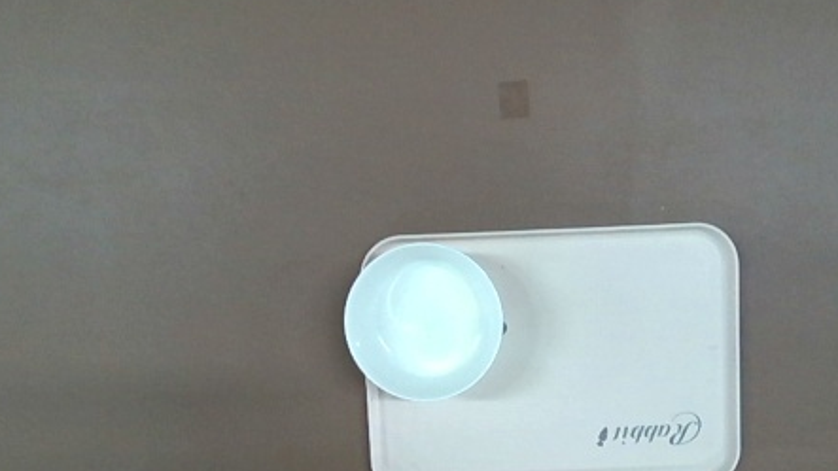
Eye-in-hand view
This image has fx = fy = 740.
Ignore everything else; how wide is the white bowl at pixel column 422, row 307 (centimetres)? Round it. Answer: 12
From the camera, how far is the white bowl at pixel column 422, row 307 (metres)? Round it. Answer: 0.58
